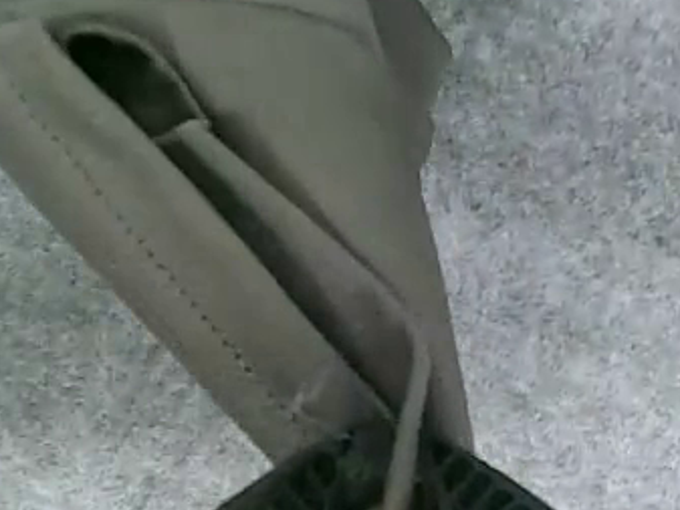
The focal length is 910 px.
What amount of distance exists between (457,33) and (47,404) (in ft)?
0.478

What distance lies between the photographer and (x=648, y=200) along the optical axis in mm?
249

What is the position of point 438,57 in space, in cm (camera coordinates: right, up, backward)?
(2.5, 5.0, -23.1)

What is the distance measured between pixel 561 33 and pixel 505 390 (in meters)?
0.103

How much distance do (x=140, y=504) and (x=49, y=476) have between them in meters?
0.025

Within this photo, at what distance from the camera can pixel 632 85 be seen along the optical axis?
23.8 cm

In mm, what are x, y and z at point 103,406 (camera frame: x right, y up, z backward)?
(-63, -41, -256)

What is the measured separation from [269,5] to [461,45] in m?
0.065

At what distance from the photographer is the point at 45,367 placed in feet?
0.823

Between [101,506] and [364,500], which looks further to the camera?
[101,506]

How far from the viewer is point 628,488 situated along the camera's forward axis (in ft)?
0.919

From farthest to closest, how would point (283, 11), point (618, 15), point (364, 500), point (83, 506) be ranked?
point (83, 506) > point (618, 15) > point (283, 11) > point (364, 500)

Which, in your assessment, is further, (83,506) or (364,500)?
(83,506)

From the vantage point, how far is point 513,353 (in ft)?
0.857

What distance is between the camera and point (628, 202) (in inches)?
9.80

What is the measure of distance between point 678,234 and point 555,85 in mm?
59

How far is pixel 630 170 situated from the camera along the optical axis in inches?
9.69

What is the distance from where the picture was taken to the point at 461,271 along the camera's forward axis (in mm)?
252

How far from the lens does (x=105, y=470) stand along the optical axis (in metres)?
0.262

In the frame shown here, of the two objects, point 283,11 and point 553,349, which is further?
point 553,349

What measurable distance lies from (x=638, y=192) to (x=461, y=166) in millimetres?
52

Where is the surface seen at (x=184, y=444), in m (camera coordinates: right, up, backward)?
(-0.043, -0.053, -0.262)

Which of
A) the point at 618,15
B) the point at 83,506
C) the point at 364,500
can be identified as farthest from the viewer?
the point at 83,506
